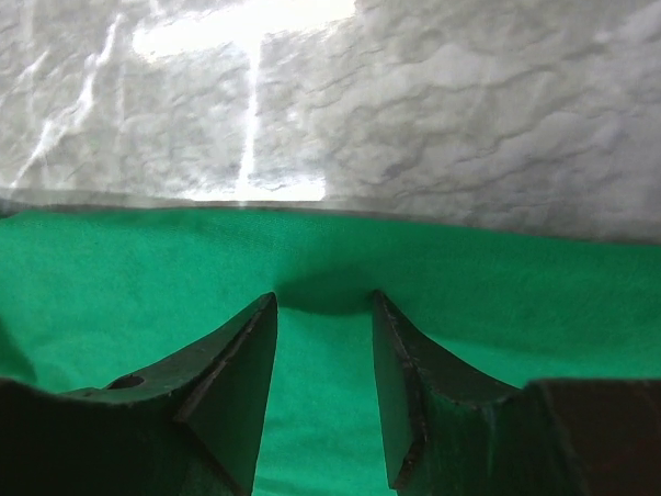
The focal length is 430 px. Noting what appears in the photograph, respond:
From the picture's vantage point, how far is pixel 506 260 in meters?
0.129

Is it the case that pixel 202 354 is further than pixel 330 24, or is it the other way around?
pixel 330 24

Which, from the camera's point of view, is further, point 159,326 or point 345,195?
point 159,326

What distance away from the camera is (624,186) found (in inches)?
4.43

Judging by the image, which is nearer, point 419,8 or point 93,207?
point 419,8

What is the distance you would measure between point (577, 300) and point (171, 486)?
119 mm

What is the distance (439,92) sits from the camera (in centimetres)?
11.4

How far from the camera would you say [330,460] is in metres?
0.192

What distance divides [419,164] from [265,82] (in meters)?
0.050

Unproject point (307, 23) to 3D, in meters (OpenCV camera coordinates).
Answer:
(-0.006, -0.060, 0.115)

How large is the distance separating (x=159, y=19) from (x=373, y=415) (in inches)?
6.23

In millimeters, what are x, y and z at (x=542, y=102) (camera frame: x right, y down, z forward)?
(54, -37, 109)

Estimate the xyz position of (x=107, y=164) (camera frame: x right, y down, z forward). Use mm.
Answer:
(-79, -30, 154)

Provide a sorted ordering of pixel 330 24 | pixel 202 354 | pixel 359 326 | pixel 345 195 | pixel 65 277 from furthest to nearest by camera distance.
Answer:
1. pixel 65 277
2. pixel 359 326
3. pixel 345 195
4. pixel 330 24
5. pixel 202 354

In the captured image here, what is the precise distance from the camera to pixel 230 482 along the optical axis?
0.092 meters

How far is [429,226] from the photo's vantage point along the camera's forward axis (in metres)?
0.132

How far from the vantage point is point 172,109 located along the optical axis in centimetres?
13.7

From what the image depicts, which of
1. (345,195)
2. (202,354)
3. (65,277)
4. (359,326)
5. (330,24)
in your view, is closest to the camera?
(202,354)

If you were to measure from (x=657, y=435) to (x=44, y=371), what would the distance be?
0.259 meters

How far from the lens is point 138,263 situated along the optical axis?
0.169 meters

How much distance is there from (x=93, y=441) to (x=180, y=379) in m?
0.030

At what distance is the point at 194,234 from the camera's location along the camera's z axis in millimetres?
154

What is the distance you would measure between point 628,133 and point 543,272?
0.143ft
